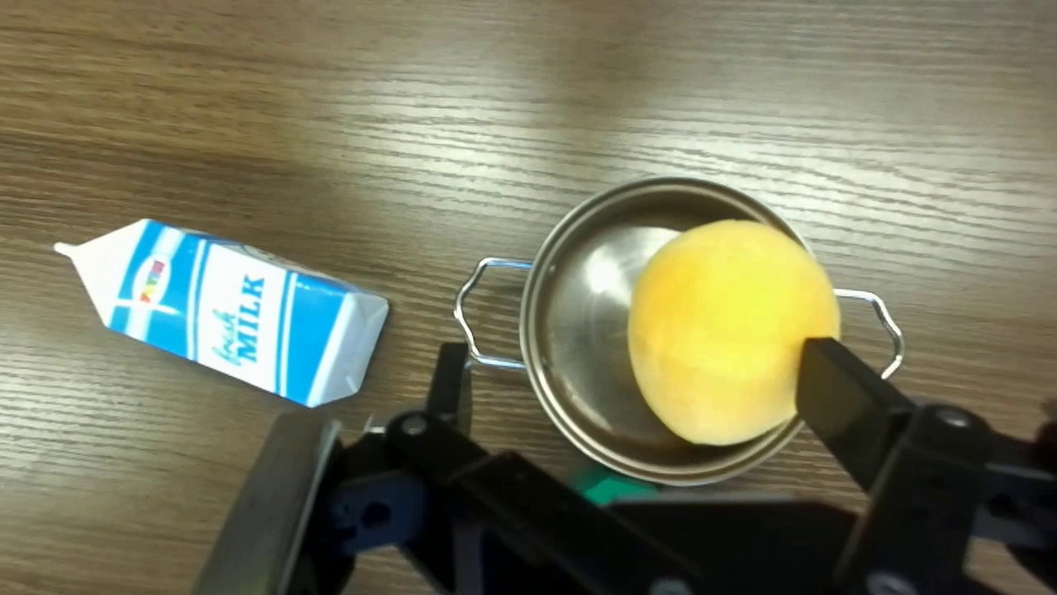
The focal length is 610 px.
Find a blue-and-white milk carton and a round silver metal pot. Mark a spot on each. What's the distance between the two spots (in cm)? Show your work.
Blue-and-white milk carton: at (192, 292), depth ≈ 19.6 cm
Round silver metal pot: at (607, 420), depth ≈ 20.7 cm
Offset across the image ≈ 14.2 cm
Depth offset = 20.7 − 19.6 = 1.1 cm
Straight-line distance = √(offset across the image² + depth offset²) = √(14.2² + 1.1²) = 14.2 cm
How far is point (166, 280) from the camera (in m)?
0.20
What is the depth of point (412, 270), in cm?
23.6
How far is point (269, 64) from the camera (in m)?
0.25
